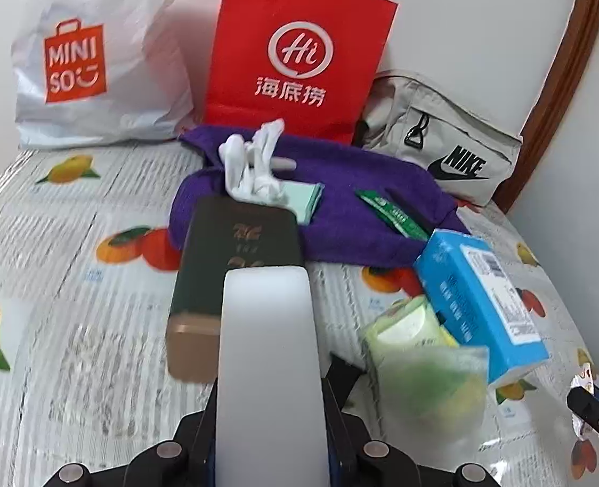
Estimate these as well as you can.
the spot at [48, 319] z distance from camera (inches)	7.1
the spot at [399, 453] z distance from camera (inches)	2.7
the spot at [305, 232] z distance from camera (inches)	11.0
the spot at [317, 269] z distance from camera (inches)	11.8
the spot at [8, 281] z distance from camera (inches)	7.5
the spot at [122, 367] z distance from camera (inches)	7.0
